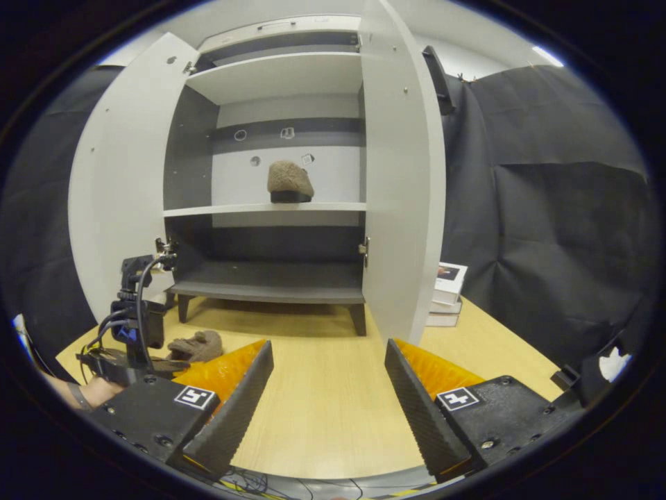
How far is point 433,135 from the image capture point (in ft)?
0.474

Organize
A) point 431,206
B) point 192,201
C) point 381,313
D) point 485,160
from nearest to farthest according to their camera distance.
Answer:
point 431,206, point 381,313, point 192,201, point 485,160

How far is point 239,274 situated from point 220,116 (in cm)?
63.7

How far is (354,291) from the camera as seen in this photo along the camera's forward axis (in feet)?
1.442

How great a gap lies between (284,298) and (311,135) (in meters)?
0.546

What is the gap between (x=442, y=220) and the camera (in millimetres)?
164

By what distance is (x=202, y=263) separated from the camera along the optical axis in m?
0.579

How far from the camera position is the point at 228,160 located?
0.622 meters

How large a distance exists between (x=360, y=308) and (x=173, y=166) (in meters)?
0.593

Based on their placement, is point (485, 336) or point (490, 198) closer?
point (485, 336)

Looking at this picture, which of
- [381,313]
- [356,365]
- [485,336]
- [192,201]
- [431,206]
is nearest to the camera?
[431,206]

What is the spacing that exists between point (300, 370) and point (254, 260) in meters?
0.394

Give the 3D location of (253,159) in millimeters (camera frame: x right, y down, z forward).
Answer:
(-252, -330, 624)

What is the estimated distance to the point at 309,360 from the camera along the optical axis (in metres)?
0.367

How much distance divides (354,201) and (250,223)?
1.063ft

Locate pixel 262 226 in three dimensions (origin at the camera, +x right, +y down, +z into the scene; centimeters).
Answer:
(-21.1, -8.3, 64.1)

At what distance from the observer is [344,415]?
0.787 ft

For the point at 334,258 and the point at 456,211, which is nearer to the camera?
the point at 334,258

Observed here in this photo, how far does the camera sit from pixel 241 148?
612mm

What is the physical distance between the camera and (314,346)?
41.4 centimetres

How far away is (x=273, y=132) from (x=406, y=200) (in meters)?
0.598

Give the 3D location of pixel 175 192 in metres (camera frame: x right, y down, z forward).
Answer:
(-0.402, -0.170, 0.444)

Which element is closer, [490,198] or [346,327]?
[346,327]
